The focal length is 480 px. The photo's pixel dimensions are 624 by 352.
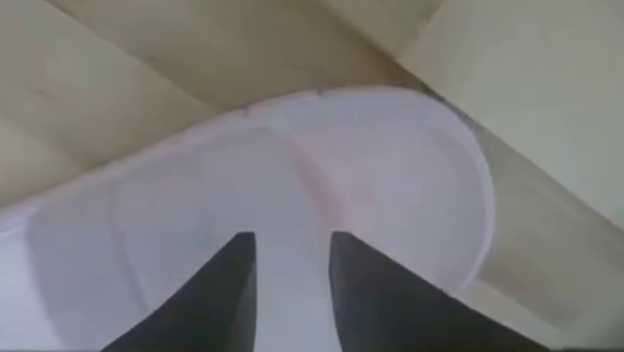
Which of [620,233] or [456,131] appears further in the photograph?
[620,233]

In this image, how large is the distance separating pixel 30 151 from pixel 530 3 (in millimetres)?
175

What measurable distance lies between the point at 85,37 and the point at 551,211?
17.7cm

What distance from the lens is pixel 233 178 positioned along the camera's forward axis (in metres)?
0.170

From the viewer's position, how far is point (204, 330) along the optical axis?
2.43 inches

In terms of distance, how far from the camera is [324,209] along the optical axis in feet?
0.581

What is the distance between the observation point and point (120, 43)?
14.9 cm

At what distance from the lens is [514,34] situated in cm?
15.8

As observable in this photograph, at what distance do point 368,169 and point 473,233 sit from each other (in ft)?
0.160

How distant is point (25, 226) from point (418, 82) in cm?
14.9

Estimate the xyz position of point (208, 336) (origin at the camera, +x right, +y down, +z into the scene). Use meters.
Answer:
(-0.013, 0.020, 0.060)

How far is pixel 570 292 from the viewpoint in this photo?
205 mm

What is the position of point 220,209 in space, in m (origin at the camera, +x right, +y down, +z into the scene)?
(-0.034, 0.012, 0.174)

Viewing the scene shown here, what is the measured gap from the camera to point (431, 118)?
0.163 m

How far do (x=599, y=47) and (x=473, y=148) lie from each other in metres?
0.049

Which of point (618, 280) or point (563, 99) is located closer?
point (563, 99)

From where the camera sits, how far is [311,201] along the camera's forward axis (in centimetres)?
17.6

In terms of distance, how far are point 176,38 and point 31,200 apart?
0.080 m

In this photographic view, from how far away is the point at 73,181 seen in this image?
164 mm

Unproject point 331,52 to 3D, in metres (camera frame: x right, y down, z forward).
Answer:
(0.006, -0.041, 0.157)

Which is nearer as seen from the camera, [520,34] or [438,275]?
[520,34]
